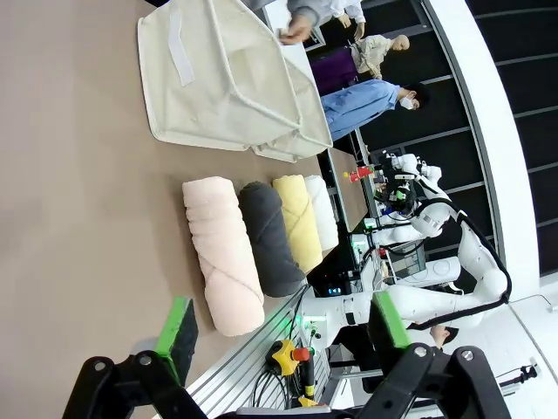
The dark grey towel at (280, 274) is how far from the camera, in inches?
about 21.3 inches
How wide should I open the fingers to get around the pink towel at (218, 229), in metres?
about 0.070 metres
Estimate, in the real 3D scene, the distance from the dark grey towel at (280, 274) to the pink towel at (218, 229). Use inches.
about 7.1 inches
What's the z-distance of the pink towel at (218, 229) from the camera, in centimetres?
about 40.3 centimetres
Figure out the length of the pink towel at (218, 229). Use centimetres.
about 21.2 centimetres
